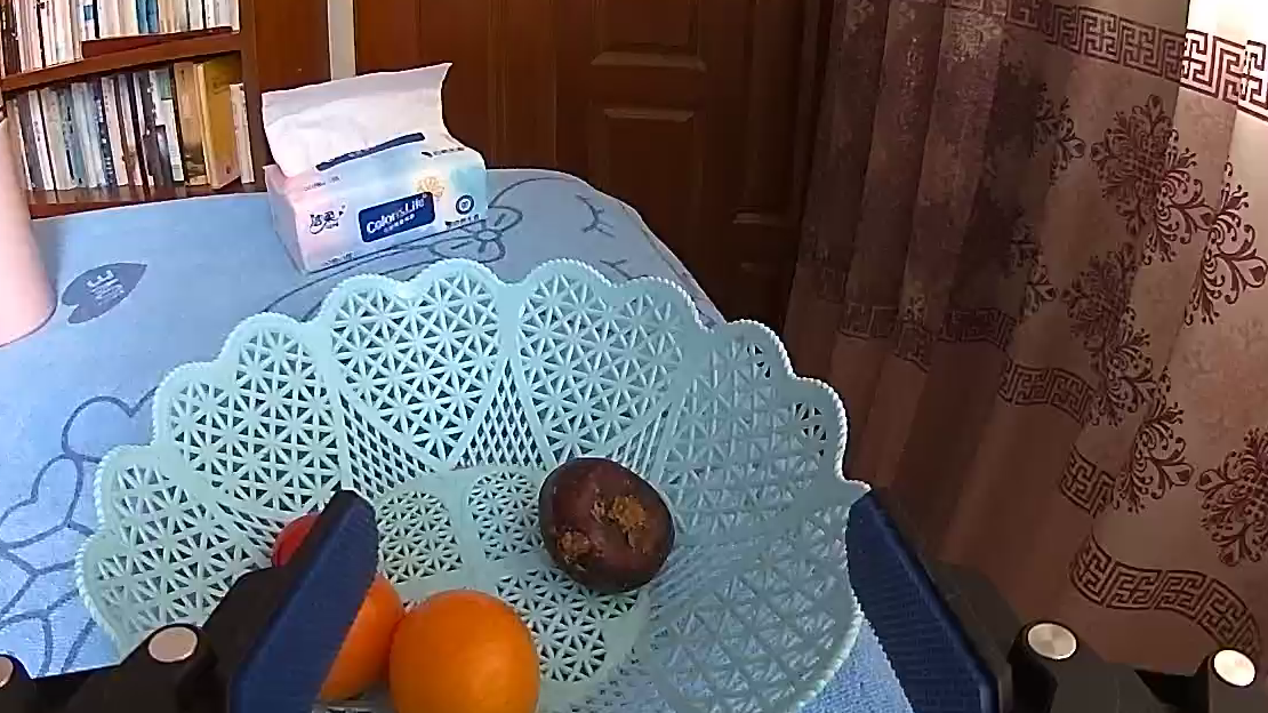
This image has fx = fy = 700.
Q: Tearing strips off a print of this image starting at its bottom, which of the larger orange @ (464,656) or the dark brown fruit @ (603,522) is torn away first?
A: The larger orange
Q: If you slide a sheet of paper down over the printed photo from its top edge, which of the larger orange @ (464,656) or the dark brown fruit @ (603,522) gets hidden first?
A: The dark brown fruit
